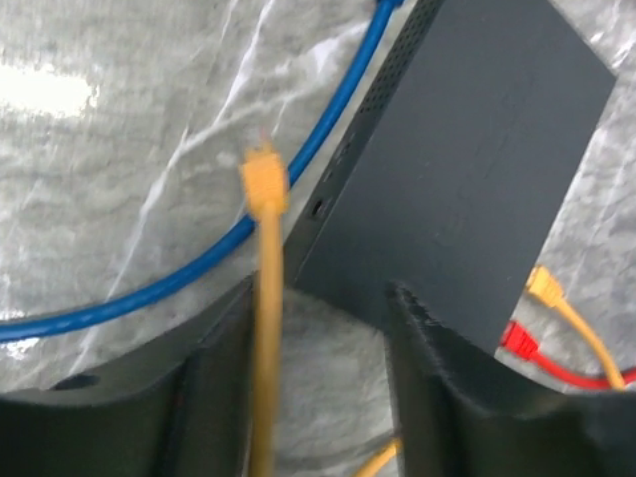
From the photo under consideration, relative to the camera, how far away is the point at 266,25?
0.192 m

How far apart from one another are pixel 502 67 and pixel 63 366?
0.198 m

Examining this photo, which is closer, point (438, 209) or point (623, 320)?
point (438, 209)

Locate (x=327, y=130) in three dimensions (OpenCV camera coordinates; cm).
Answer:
(0.4, -4.2, 20.1)

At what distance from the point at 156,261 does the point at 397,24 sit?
0.136m

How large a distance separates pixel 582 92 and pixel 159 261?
0.195 m

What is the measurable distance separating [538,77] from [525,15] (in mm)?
26

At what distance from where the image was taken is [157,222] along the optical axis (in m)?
0.183

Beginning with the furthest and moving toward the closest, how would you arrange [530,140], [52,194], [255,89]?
[530,140] > [255,89] > [52,194]

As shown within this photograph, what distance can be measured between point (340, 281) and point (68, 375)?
9.6 centimetres

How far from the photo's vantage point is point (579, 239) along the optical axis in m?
0.271

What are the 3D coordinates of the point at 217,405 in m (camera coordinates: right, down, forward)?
(-0.018, 0.030, 0.093)

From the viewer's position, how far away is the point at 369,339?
223 mm

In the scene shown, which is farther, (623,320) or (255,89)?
(623,320)

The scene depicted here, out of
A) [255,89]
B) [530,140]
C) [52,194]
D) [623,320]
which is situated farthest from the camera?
[623,320]

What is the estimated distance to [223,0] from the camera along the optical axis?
0.185m

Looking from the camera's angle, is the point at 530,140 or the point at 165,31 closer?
the point at 165,31

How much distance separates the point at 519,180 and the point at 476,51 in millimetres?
57

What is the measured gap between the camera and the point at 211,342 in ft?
0.315

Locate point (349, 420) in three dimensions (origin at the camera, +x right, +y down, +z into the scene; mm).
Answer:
(14, 78, 222)

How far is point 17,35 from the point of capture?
0.528 feet

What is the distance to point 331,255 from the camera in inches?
7.24

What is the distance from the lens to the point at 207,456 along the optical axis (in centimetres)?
8.8
